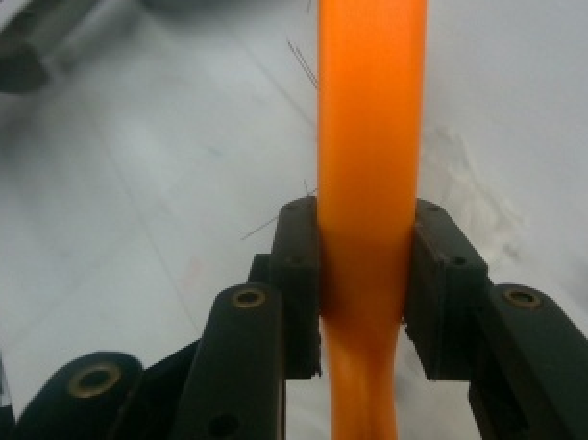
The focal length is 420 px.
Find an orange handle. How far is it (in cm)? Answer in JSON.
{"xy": [371, 8], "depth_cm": 8.0}
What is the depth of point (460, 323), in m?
0.08
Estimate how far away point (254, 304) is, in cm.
7.0
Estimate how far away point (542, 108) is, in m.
0.14
